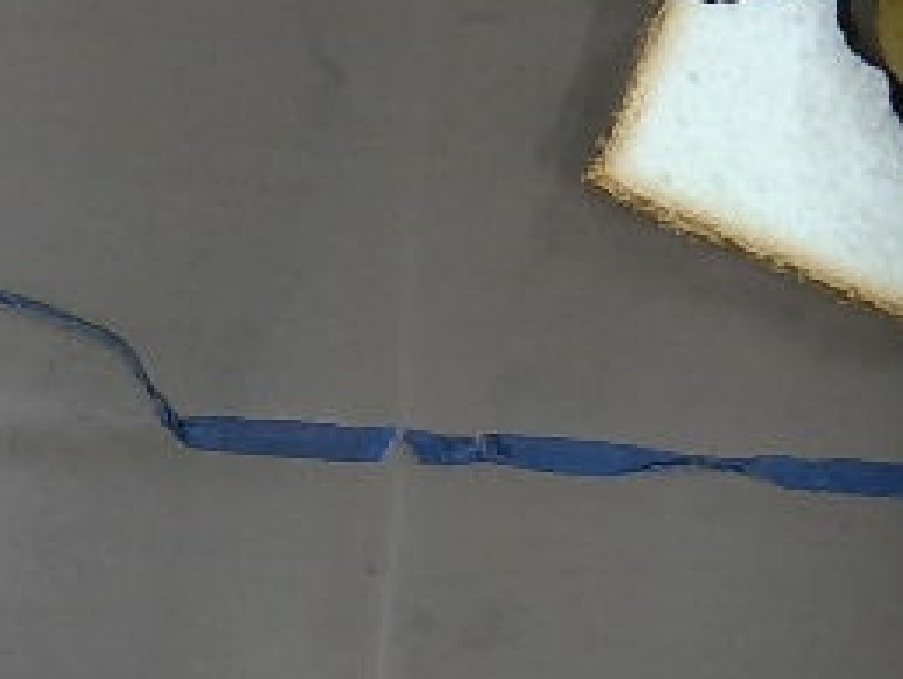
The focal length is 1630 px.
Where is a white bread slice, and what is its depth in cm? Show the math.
Pixel: (754, 134)
Edges: (766, 261), (850, 53)
Size in the image = √((850 − 766)² + (261 − 53)²) = 224 px
Real size ≈ 6.0 cm
Depth = focal length × real size ÷ size in the image = 1630 × 6.0 ÷ 224 = 43.7 cm
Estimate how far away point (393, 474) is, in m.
0.453
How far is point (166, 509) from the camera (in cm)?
45.1
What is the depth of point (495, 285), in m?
0.452
